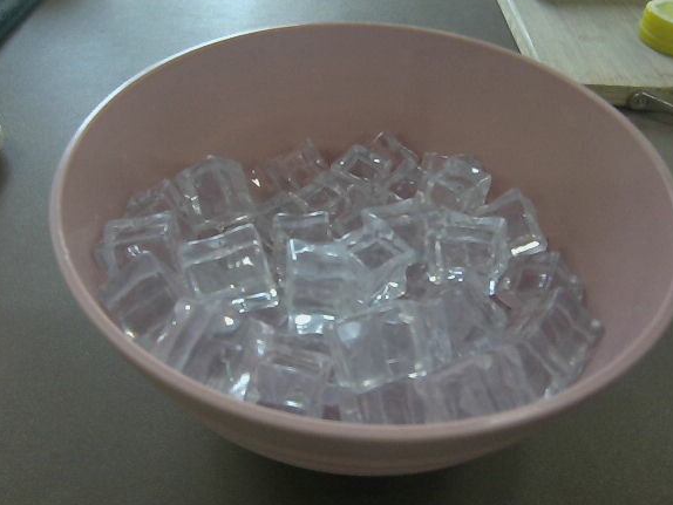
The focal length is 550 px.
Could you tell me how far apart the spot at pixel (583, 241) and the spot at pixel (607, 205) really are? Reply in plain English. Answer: ~0.017 m
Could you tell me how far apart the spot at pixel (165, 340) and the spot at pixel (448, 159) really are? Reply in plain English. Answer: ~0.146 m
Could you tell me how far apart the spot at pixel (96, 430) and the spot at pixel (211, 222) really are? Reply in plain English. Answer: ~0.094 m
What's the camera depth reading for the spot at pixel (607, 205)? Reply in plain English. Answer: The camera is 0.202 m from the spot at pixel (607, 205).
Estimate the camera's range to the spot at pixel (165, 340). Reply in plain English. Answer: It's about 0.162 m away.
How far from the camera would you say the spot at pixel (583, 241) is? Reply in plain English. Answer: Maybe 0.211 m.
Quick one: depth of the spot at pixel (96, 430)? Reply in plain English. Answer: Maybe 0.216 m.
